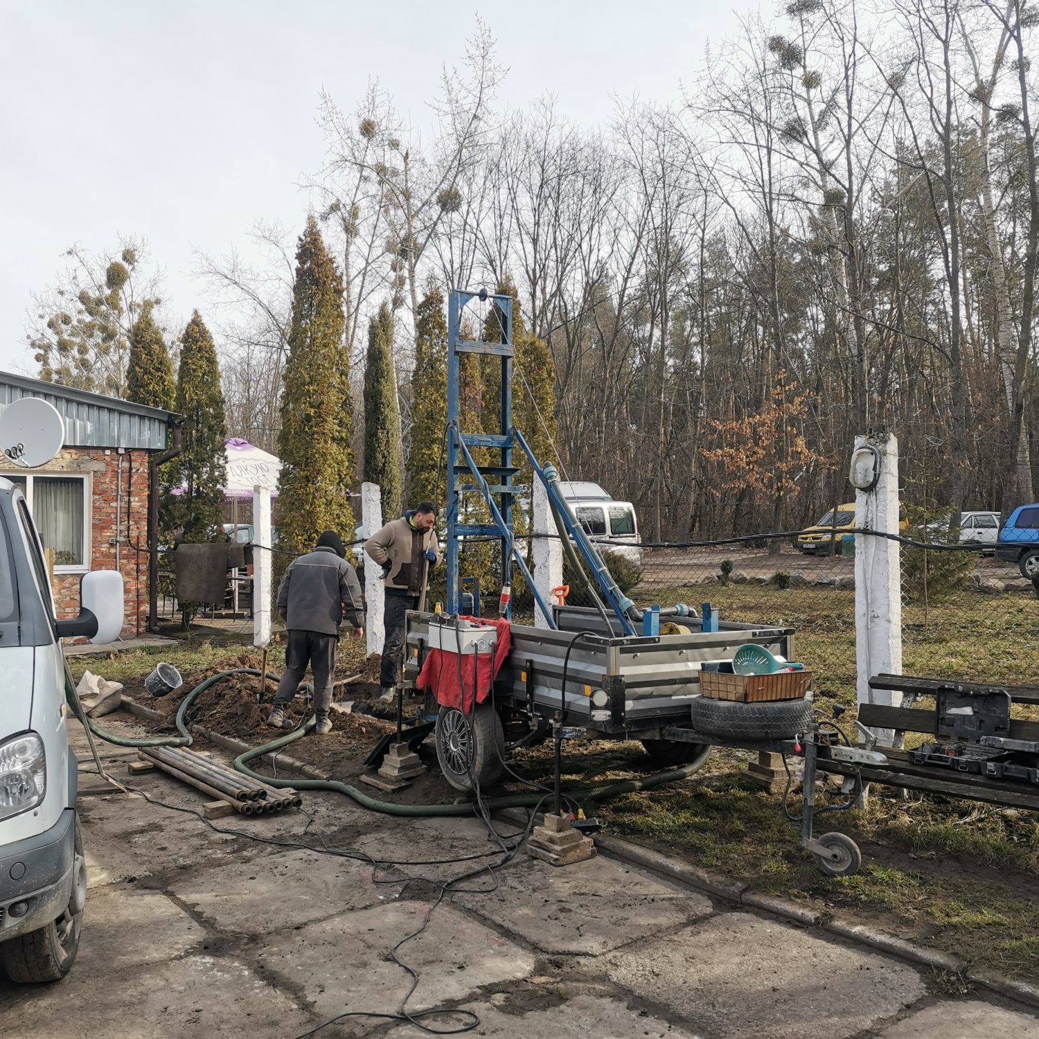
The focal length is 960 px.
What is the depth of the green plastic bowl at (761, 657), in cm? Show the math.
Endpoints: (732, 662), (785, 659)
True size ≈ 30.0 cm
Size in pixels = sqrt((785 - 732)^2 + (662 - 659)^2) = 53 px
Distance from the camera = focal length * true size / size in pixels = 960 * 30.0 / 53 = 543.4 cm
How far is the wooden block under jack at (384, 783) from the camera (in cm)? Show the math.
Endpoints: (361, 774), (409, 786)
True size ≈ 35.0 cm
Size in pixels = sqrt((409 - 361)^2 + (786 - 774)^2) = 49 px
Distance from the camera = focal length * true size / size in pixels = 960 * 35.0 / 49 = 685.7 cm
